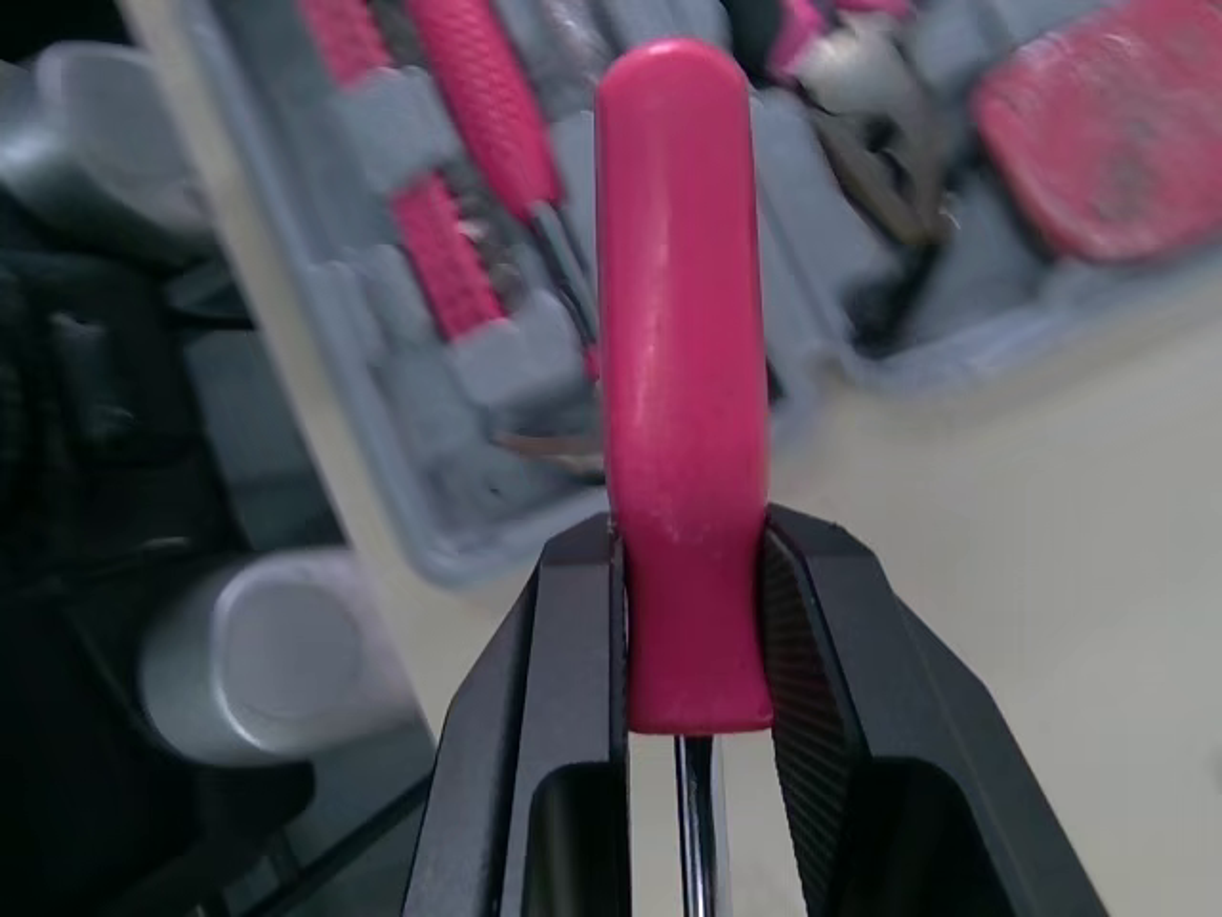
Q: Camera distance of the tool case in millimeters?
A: 223
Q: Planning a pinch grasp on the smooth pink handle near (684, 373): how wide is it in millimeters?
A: 20
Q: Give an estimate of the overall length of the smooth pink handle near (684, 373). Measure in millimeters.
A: 85
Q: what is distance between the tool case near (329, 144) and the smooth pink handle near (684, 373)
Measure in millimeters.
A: 181
